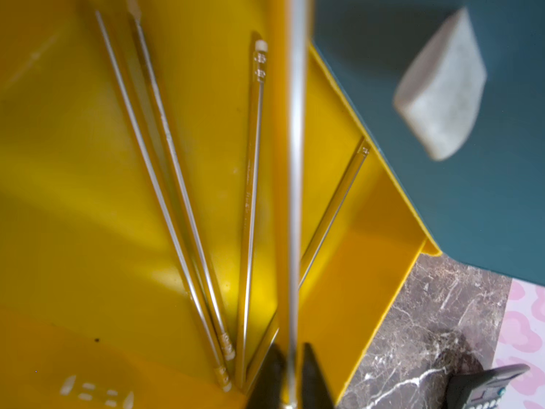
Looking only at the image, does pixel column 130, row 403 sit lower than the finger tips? Yes.
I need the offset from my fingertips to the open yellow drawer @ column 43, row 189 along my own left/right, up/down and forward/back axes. Looks like 10.4 cm to the left, 5.2 cm up and 3.5 cm forward.
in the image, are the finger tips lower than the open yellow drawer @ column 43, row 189 Yes.
